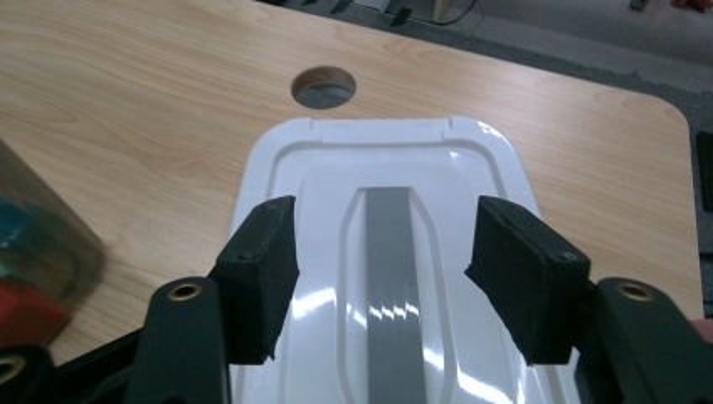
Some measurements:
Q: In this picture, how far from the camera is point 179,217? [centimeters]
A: 21.5 centimeters.
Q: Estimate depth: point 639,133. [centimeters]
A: 24.7 centimeters.
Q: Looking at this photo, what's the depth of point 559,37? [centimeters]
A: 136.9 centimeters.
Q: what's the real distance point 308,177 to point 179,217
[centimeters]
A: 8.0 centimeters.
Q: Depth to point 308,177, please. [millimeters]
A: 219 millimeters.
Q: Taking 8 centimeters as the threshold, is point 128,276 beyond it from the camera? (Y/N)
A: Y.
